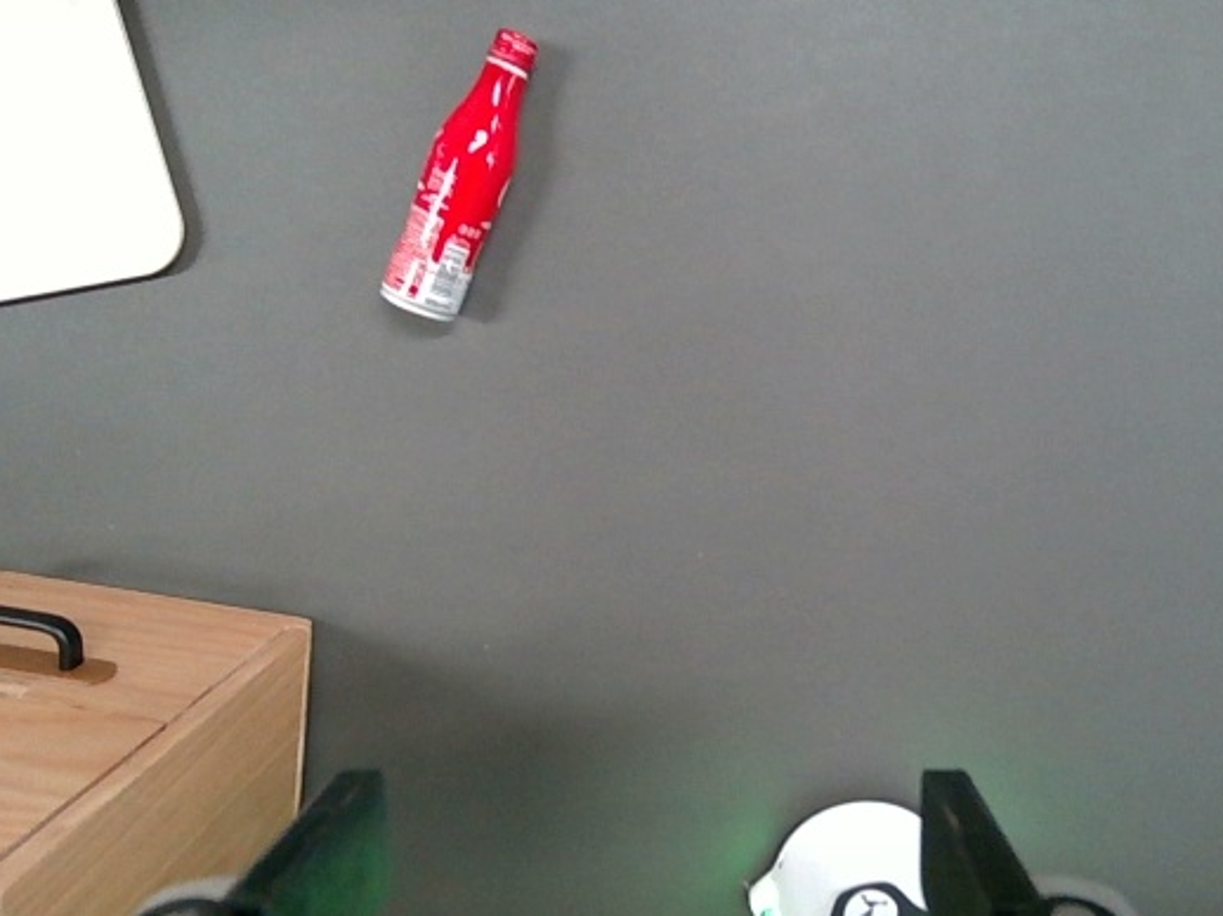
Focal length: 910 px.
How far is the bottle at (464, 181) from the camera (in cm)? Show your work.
True span ≈ 18.9 cm
Opposite edges: (416, 310), (519, 34)
Apparent span = √((519 - 416)² + (310 - 34)²) = 295 px
Distance from the camera = focal length · true span / apparent span = 910 · 18.9 / 295 = 58.3 cm
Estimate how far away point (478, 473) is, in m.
0.666
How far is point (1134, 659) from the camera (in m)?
0.702
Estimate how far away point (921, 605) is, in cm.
69.1
